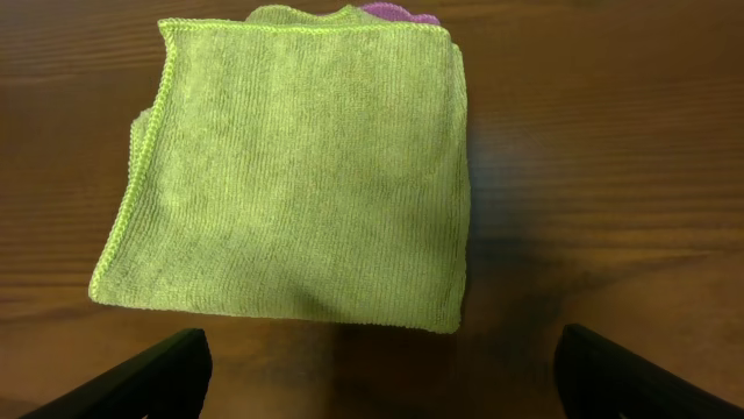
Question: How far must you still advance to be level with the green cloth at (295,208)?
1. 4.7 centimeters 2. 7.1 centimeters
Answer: 2

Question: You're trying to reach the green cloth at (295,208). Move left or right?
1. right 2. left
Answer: 2

